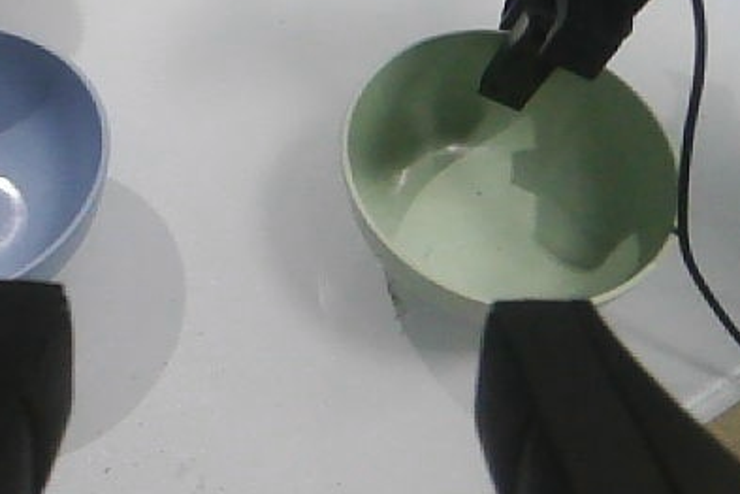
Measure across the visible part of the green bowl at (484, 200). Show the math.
Actual size ≈ 12.8 cm
Edges: (348, 190), (671, 149)
Apparent size = √((671 - 348)² + (190 - 149)²) = 326 px
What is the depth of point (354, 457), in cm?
35.2
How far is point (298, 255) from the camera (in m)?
0.401
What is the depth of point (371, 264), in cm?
39.9
